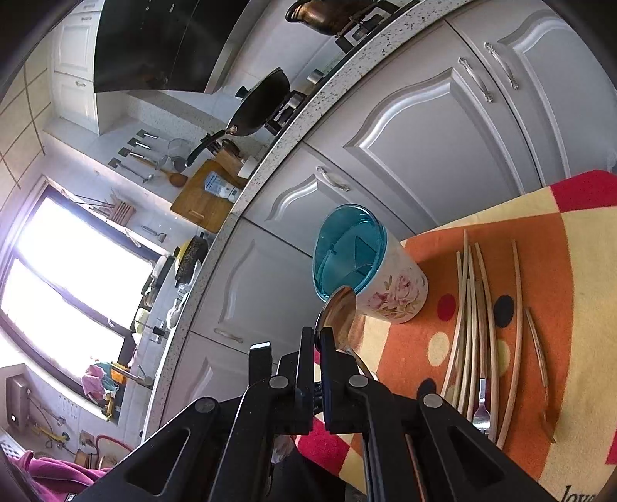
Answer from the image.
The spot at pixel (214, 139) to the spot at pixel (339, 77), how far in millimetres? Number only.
501

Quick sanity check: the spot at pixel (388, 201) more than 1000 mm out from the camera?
nope

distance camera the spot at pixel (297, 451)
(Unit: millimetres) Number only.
342

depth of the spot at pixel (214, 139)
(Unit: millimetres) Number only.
650

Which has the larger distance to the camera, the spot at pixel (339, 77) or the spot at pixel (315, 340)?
spot at pixel (339, 77)

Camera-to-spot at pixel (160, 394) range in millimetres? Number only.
570

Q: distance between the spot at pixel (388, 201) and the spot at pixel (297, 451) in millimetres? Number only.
642

